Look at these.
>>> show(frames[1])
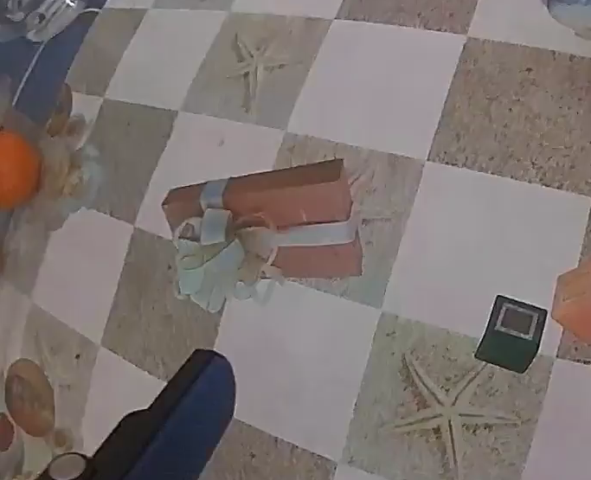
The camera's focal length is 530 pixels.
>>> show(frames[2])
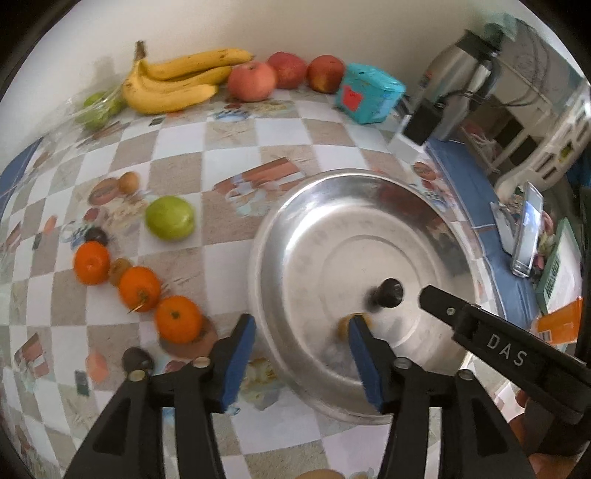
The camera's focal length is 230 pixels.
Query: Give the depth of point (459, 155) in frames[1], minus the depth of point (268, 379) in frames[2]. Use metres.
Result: 0.040
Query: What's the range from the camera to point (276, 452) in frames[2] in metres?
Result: 0.135
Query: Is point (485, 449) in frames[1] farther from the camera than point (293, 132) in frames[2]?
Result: no
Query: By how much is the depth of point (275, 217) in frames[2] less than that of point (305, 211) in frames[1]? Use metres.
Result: 0.046
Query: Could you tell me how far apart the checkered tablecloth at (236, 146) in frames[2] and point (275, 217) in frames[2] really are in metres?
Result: 0.130
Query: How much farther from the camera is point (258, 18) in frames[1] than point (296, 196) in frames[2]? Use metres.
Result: 0.074
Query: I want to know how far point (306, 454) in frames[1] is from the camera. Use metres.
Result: 0.199
